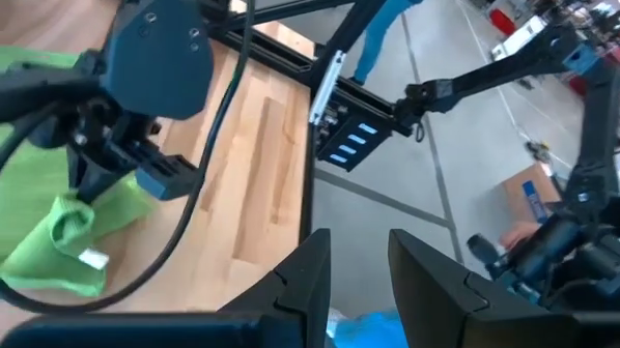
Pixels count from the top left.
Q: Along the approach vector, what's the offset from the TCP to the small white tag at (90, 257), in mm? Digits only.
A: 207
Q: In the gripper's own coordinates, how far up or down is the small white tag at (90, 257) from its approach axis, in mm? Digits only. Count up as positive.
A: -134
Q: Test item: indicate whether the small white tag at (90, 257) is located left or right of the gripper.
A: left
